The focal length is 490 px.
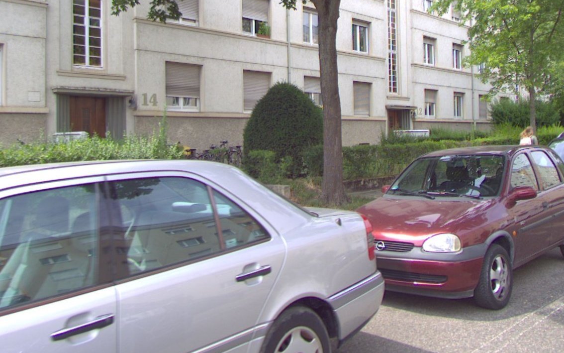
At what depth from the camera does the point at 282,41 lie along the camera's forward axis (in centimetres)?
2050

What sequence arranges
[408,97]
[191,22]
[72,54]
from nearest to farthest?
[72,54], [191,22], [408,97]

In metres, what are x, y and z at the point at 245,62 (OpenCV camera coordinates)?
(-1.45, -4.34, 19.16)

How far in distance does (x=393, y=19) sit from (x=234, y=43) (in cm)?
1215

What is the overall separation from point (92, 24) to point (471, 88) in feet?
83.8

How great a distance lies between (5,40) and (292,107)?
8.21 m

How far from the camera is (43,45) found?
1371 cm

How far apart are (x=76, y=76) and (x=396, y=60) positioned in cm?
1869

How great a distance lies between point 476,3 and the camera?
16820 mm

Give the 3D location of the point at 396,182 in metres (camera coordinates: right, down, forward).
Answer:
(1.36, 0.06, 6.02)

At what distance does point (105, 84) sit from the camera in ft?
50.0

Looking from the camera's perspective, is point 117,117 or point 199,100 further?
point 199,100

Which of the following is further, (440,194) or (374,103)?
(374,103)

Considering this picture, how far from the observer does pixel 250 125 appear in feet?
46.2

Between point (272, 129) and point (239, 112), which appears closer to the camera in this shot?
point (272, 129)

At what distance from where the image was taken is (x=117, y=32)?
1552 centimetres

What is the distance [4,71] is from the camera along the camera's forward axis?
513 inches

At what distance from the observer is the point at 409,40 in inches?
1089

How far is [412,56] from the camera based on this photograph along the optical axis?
91.7 ft

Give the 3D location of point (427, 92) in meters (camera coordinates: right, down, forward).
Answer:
(8.52, -4.74, 29.27)

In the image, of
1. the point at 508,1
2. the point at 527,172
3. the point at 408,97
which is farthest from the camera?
the point at 408,97

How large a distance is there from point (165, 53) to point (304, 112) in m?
5.89

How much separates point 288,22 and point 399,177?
16.0 metres
